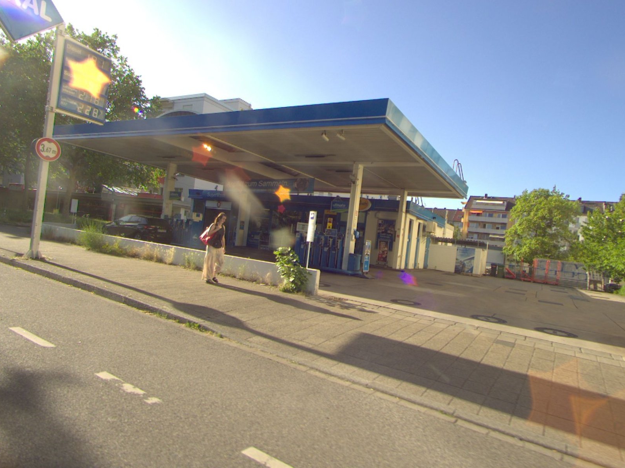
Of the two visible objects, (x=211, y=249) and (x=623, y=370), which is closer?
(x=623, y=370)

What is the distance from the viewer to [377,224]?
75.6 feet

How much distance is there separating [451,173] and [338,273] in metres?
7.26

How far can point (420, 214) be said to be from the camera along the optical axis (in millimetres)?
23810

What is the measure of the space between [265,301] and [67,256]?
7.53 meters

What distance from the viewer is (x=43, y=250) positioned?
12.7 meters

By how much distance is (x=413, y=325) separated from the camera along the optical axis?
7.40 metres

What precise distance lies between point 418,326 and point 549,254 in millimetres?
41290

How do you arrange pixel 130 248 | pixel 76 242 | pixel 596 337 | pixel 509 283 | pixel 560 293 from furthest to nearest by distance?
pixel 509 283 > pixel 560 293 > pixel 76 242 > pixel 130 248 > pixel 596 337

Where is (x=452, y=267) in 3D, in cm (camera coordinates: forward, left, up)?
(2607, -967, -223)

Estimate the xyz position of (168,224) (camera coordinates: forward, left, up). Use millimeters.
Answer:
(19908, 7305, 459)

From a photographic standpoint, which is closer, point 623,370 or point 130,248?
point 623,370

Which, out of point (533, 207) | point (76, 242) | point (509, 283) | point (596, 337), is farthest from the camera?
point (533, 207)

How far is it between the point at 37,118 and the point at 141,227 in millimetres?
20771

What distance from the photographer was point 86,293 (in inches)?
305

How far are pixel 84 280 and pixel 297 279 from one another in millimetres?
4680

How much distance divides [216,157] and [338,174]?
6156 mm

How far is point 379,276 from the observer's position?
55.4 feet

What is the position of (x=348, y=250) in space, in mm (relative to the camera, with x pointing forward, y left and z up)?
(16170, -1535, -681)

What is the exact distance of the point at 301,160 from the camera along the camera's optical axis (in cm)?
1756

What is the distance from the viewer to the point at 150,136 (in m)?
16.0

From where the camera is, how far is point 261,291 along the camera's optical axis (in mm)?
9152
